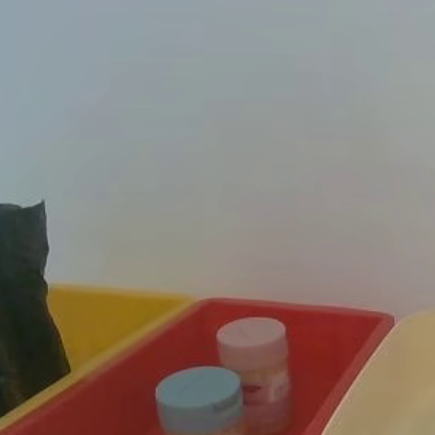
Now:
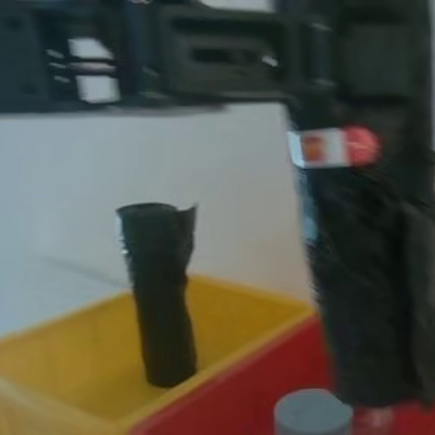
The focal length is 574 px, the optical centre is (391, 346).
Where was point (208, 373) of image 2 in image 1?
[79, 373]
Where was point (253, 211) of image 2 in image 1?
[111, 203]
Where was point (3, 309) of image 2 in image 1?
out of view
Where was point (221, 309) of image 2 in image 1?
[90, 309]
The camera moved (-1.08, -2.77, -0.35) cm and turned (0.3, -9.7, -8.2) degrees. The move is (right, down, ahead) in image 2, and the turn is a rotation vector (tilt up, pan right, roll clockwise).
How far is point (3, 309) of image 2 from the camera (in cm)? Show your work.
Same point in image 1: out of view, so can't triangulate
Depth by eye ≈ 66.1 cm
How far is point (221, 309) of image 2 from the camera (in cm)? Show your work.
Same point in image 1: (90, 309)
Lens distortion: small
Without the rotation = (90, 309) rotated by (-0.3, 9.7, 8.2) degrees = (212, 281)
Shift in y = 281 - 309 = -28 px
Pixels from centre = 281 - 346 = -65 px
Depth = (focal length · move down - pixels from centre · move ahead) / shift = (574 · (-2.77) - (-65) · (-0.35)) / (-28) = (-1589.98 - 22.75) / (-28) = -1612.73 / (-28) = 57.6 cm
